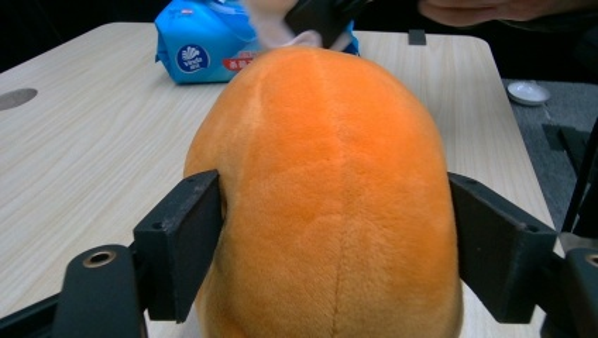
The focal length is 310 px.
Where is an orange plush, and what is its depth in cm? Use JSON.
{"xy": [333, 266], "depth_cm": 6.7}
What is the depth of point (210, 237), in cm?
8.1
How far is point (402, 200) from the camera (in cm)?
7.2
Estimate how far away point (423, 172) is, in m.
0.08
